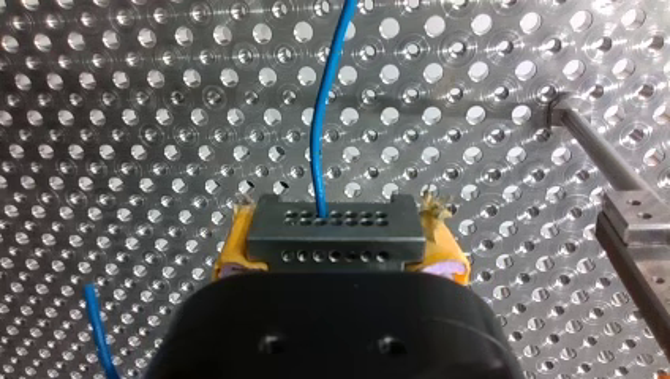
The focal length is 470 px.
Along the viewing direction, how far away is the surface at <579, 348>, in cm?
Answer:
Approx. 26.9 cm
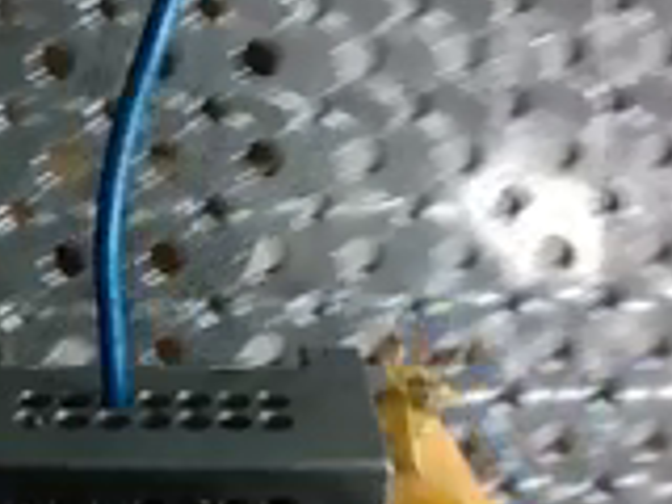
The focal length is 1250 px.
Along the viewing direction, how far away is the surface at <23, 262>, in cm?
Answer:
Approx. 24.9 cm
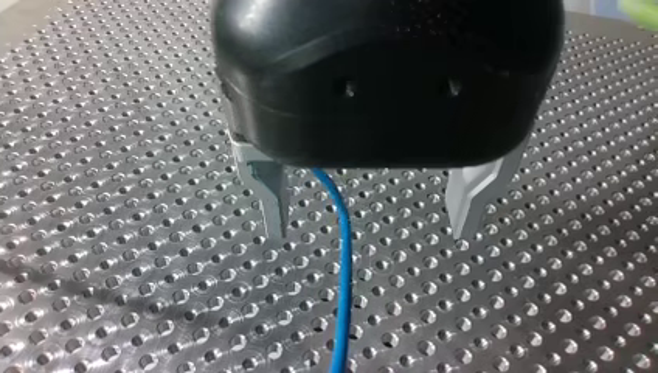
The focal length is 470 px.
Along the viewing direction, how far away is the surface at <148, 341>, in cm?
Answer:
Approx. 24.8 cm
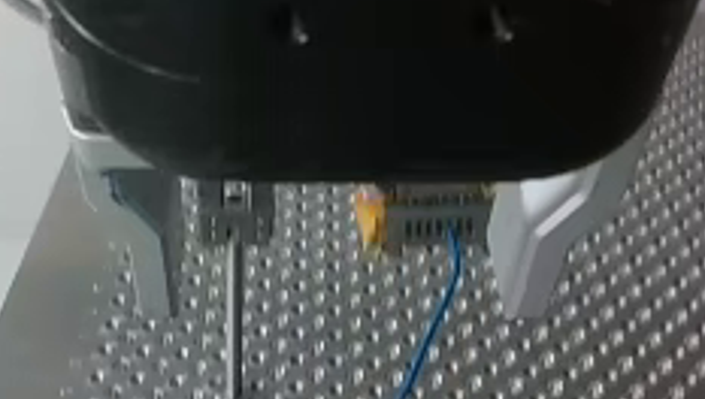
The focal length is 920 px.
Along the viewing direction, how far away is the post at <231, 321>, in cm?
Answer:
Approx. 41.5 cm
